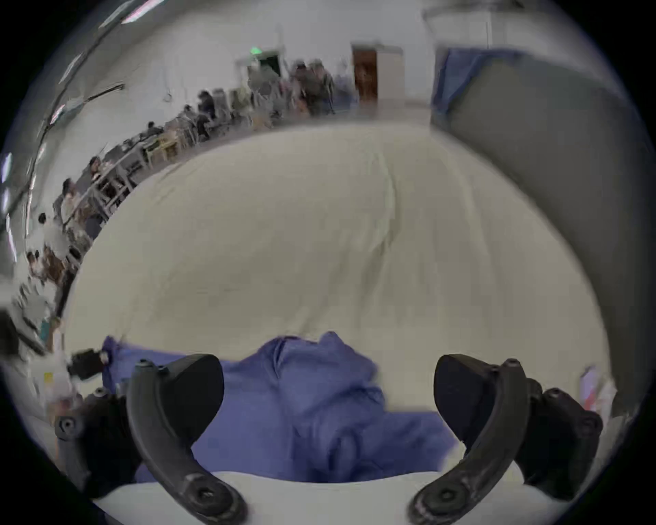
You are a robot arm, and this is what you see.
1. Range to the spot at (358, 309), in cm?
approx. 25.0 centimetres
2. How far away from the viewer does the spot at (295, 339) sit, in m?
approx. 0.227 metres
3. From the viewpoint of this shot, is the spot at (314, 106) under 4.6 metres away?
yes
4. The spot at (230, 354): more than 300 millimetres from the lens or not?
no
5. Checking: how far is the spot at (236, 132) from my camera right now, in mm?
approx. 3301 millimetres
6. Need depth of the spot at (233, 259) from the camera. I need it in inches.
approx. 12.8 inches
